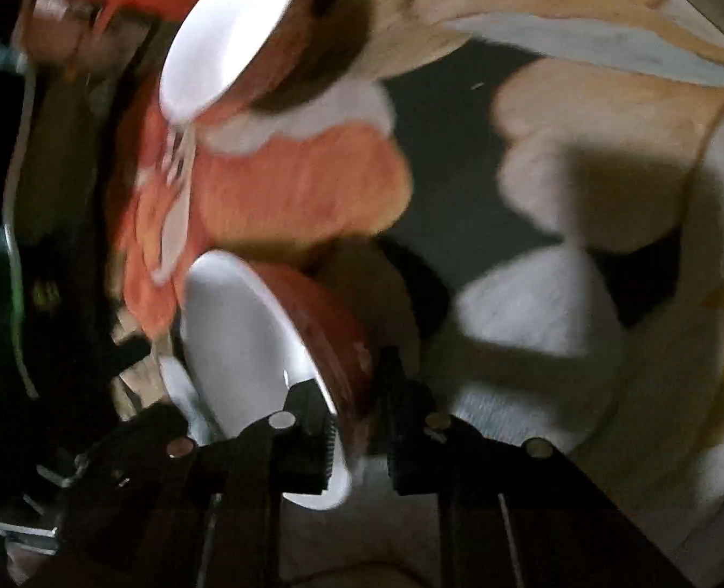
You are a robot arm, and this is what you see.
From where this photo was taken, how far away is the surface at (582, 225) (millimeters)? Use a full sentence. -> Looking through the camera, the surface at (582, 225) is about 105 mm away.
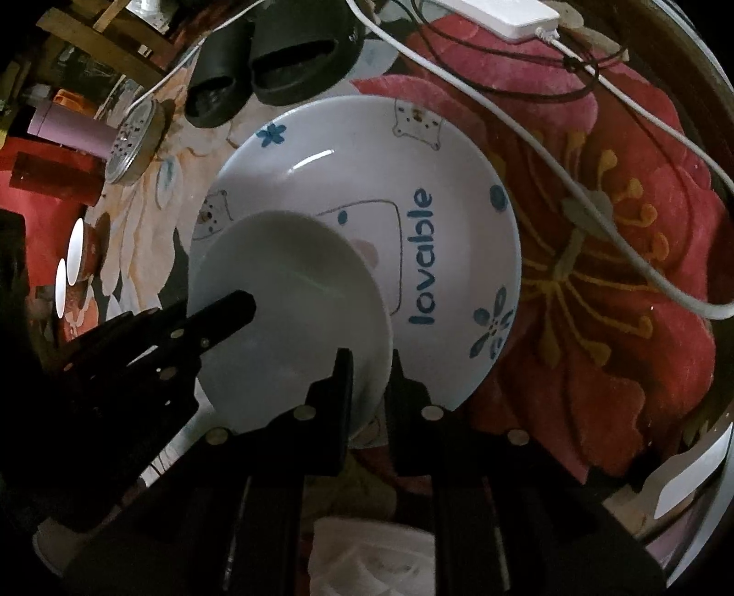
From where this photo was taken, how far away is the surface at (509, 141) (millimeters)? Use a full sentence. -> Looking through the camera, the surface at (509, 141) is about 157 mm away.
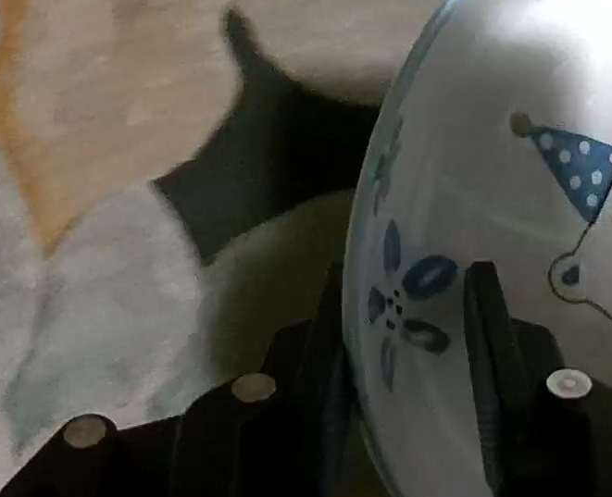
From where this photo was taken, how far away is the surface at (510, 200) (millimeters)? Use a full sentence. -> Looking through the camera, the surface at (510, 200) is about 124 mm away.
